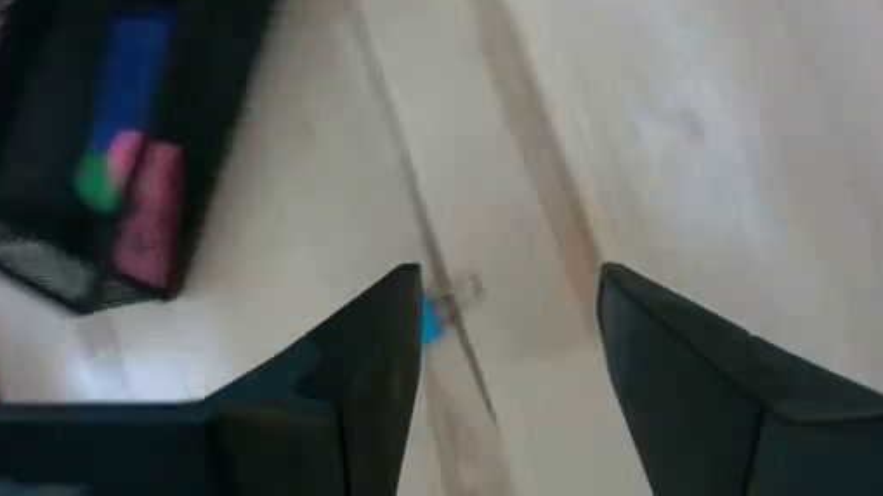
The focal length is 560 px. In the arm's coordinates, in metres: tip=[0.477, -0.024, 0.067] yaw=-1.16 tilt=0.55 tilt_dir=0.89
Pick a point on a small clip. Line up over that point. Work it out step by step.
Small clip: at (453, 293)
Spot straight below the gripper: (546, 281)
Gap right in the picture ≈ -0.028 m
Gap up in the picture ≈ -0.003 m
Picture right, in the arm's axes = (cos(yaw), sin(yaw)) = (cos(-1.16), sin(-1.16)) = (0.399, -0.917)
Picture up, in the arm's axes = (-sin(yaw), cos(yaw)) = (0.917, 0.399)
Move = gap right × picture right + gap up × picture up = -0.028 × (0.399, -0.917) + (-0.003) × (0.917, 0.399) = (-0.014, 0.024) m
New position = tip + move = (0.477, -0.024) + (-0.014, 0.024) = (0.463, 0.000) m
Distance to move = √((-0.014)² + 0.024²) = 0.028 m
Lined up already (within 0.02 m)? 0.028 ≥ 0.02, so no
